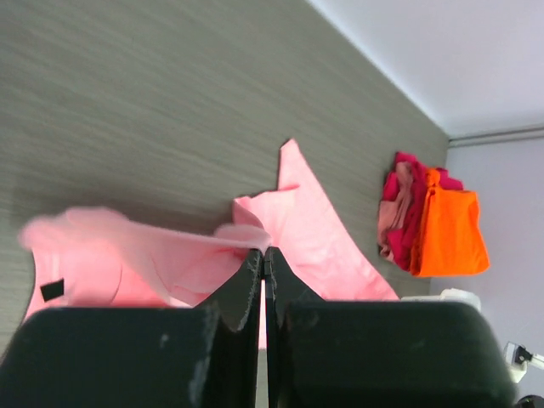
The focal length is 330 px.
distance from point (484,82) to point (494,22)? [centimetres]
~17.4 cm.
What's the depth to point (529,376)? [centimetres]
~72.1 cm.
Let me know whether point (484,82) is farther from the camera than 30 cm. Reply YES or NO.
YES.
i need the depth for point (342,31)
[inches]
~24.0 in.
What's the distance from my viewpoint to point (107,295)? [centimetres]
~35.2 cm.
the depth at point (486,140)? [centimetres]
~89.0 cm.
